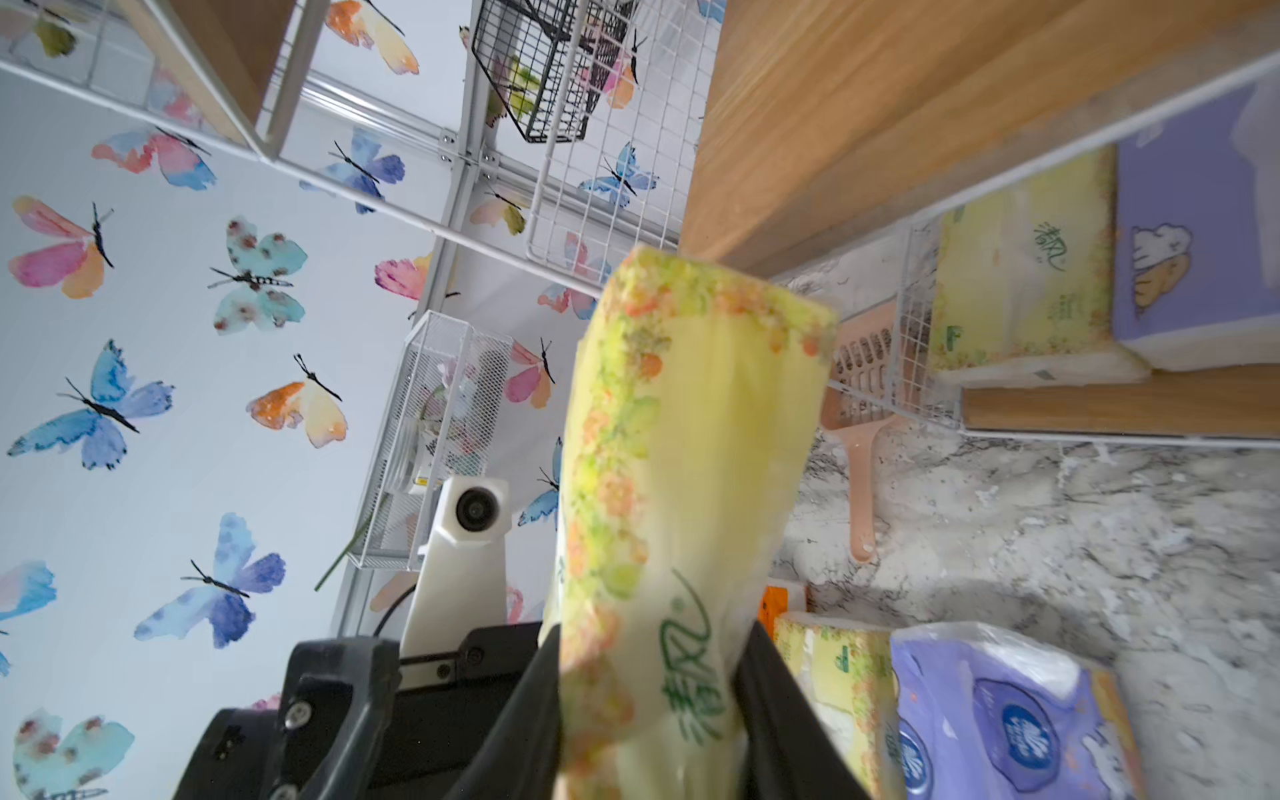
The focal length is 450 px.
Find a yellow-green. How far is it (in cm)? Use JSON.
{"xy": [704, 351], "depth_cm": 7.1}
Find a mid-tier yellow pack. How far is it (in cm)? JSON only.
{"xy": [1029, 243], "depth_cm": 24.9}
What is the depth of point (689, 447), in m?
0.069
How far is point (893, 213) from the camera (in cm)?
10.7
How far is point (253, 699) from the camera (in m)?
0.519
